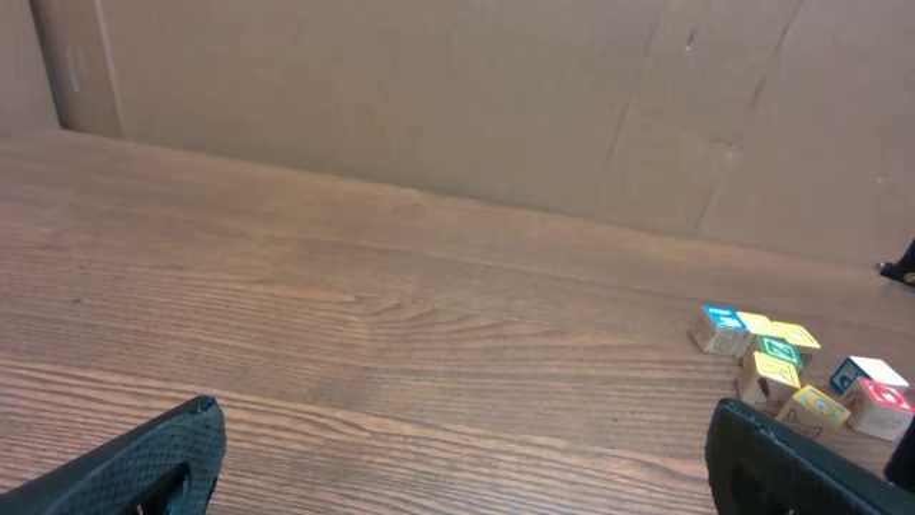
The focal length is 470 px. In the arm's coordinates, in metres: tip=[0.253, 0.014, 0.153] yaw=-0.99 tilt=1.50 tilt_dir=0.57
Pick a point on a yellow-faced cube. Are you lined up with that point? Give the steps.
Yellow-faced cube: pixel (811, 414)
Spot straight below the gripper: below the picture
Offset right in the picture ~ 0.273 m
Offset up in the picture ~ 0.158 m
Picture right, in the arm's axes = (cos(yaw), sin(yaw)) = (cos(-0.99), sin(-0.99)) = (0.549, -0.836)
Picture up, in the arm's axes = (-sin(yaw), cos(yaw)) = (0.836, 0.549)
Move = offset right * picture right + offset up * picture up = 0.273 * (0.549, -0.836) + 0.158 * (0.836, 0.549) = (0.282, -0.141) m
Goal = tip + move = (0.253, 0.014) + (0.282, -0.141) = (0.535, -0.127) m
Length of the move = sqrt(0.282**2 + (-0.141)**2) = 0.315 m
Lined up (within 0.02 m)? 0.315 >= 0.02, so no
